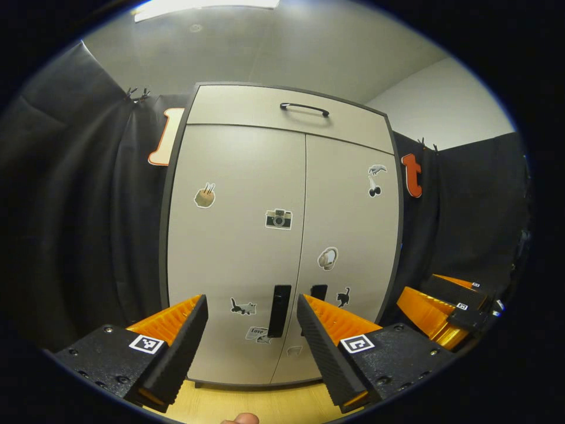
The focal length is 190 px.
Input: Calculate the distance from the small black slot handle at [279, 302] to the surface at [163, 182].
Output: about 0.649m
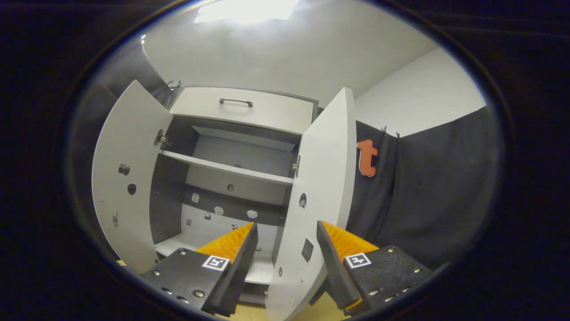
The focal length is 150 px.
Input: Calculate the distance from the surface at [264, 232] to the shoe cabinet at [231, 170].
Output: about 0.414m
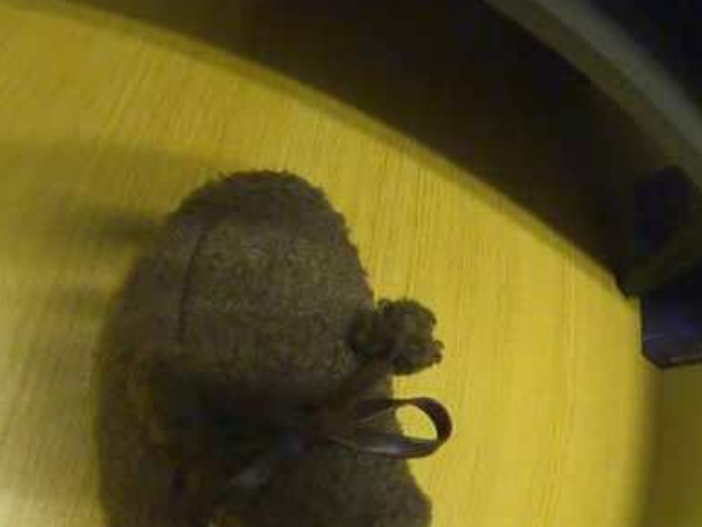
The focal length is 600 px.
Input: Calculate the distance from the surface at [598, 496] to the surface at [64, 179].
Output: about 0.334m
